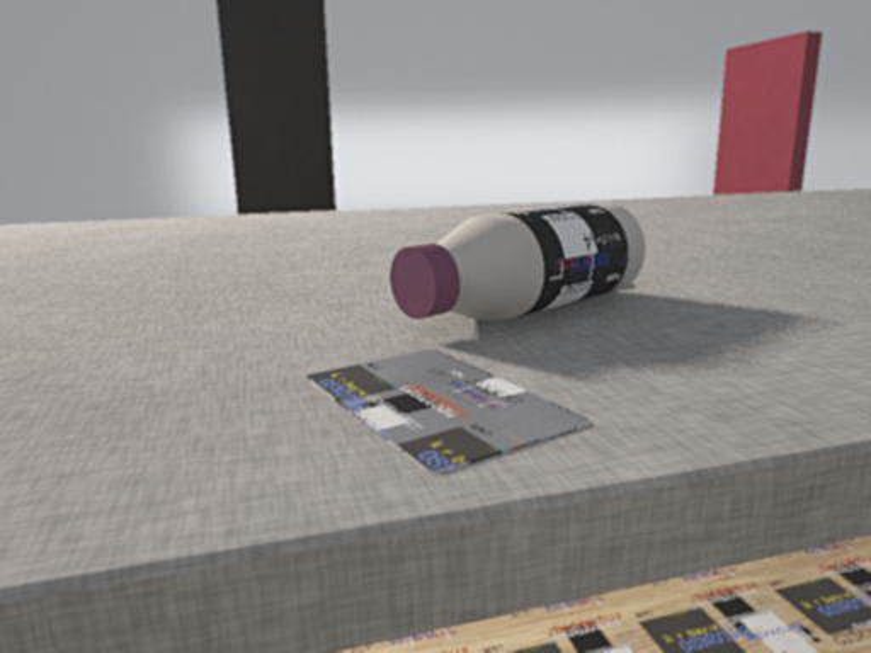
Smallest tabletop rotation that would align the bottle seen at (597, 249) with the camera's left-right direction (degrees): 41 degrees
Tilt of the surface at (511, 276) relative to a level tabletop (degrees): 88 degrees
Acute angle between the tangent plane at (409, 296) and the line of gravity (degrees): 0 degrees
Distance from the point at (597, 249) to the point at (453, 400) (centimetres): 13.8 cm
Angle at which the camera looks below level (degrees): 15 degrees
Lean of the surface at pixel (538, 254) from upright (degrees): 21 degrees
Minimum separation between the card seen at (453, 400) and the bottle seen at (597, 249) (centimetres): 1.5 cm
